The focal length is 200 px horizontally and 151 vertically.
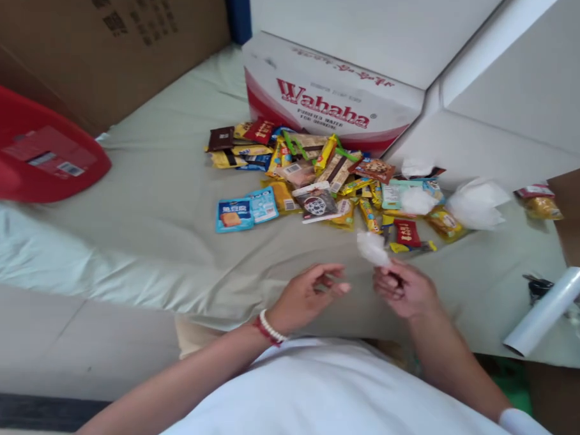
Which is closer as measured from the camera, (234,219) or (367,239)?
(367,239)

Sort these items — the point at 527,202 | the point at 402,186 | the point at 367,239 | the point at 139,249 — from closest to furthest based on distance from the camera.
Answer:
the point at 367,239 → the point at 139,249 → the point at 402,186 → the point at 527,202

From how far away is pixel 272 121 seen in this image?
0.482m

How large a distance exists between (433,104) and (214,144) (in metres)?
0.429

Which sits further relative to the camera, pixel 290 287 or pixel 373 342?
pixel 373 342

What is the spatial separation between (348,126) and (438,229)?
0.374 metres

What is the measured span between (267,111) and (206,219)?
0.331 meters

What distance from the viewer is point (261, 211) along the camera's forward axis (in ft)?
1.350

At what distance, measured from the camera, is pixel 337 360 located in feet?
0.810

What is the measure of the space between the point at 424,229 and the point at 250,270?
404 mm

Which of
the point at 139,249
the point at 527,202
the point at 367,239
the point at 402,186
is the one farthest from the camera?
the point at 527,202

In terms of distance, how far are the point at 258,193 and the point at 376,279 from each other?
12.00 inches

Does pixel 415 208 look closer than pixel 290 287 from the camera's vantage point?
No

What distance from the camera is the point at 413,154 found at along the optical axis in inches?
16.13

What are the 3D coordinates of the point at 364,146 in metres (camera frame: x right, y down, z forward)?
(0.178, -0.223, 0.467)

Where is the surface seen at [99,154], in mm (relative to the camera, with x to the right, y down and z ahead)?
(-313, -138, 400)

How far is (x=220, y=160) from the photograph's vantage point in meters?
0.445

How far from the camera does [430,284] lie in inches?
10.50

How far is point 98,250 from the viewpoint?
37.6cm

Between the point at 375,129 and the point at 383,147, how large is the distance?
0.063m

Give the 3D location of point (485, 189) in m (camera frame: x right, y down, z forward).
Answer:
(0.458, -0.088, 0.410)

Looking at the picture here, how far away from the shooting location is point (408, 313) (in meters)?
0.271

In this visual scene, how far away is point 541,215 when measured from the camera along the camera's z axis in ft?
1.547
